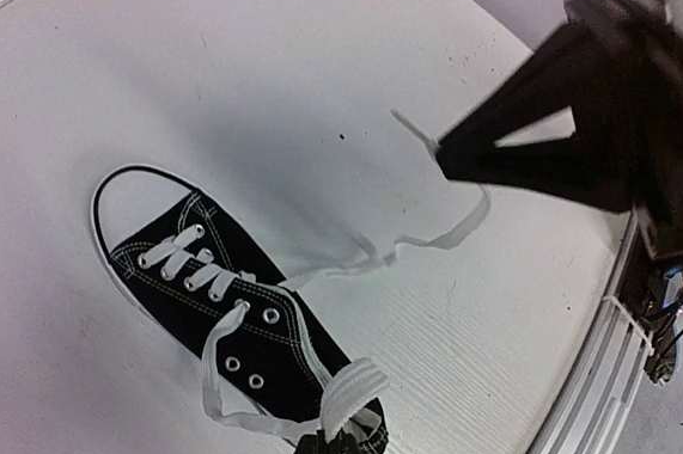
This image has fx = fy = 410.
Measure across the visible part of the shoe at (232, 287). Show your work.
Physical size ≈ 8.0 cm
Edge pixels: (171, 335), (270, 259)
Size in pixels = sqrt((270 - 171)^2 + (335 - 259)^2) = 125 px
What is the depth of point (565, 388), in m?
0.32
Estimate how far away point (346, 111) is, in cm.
35.5
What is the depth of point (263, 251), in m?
0.29
